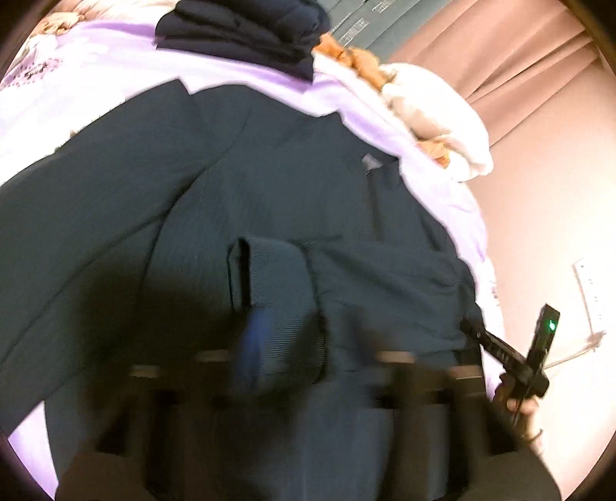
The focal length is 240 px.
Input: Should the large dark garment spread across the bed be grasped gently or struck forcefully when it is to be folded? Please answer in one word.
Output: Gently
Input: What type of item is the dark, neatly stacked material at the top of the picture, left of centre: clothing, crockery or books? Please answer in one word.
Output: Clothing
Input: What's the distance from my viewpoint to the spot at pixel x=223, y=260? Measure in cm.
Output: 13.9 cm
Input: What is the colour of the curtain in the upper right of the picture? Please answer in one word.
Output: Pink
